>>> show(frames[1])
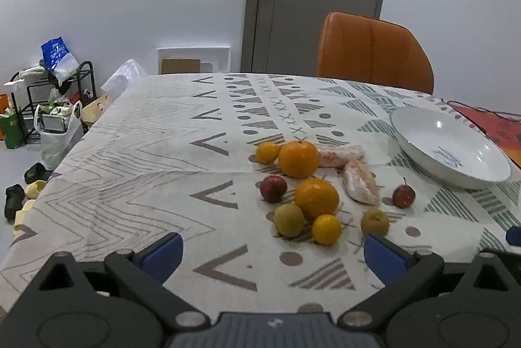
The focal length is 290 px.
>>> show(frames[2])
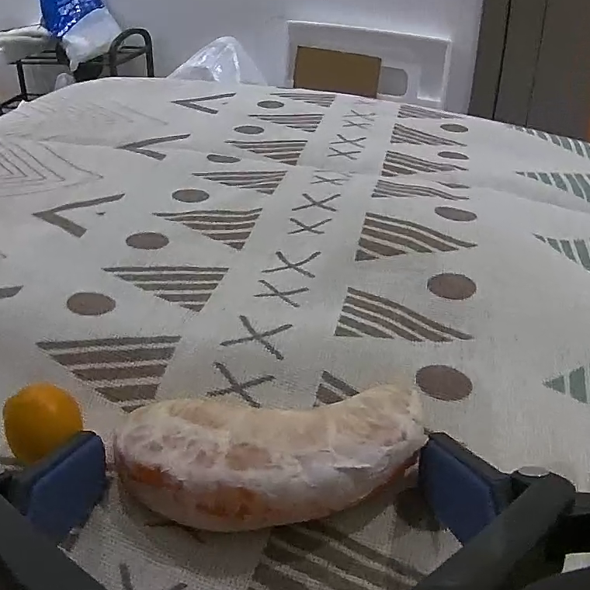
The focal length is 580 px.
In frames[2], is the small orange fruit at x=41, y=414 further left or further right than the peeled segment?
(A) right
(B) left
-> (B)
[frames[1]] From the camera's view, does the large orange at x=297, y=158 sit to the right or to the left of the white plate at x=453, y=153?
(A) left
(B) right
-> (A)
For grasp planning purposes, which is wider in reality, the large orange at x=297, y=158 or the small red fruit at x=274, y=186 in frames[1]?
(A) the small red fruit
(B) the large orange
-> (B)
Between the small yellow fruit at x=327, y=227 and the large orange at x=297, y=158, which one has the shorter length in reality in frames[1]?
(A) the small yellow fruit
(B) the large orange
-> (A)
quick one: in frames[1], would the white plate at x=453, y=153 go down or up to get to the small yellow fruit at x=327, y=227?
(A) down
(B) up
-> (A)
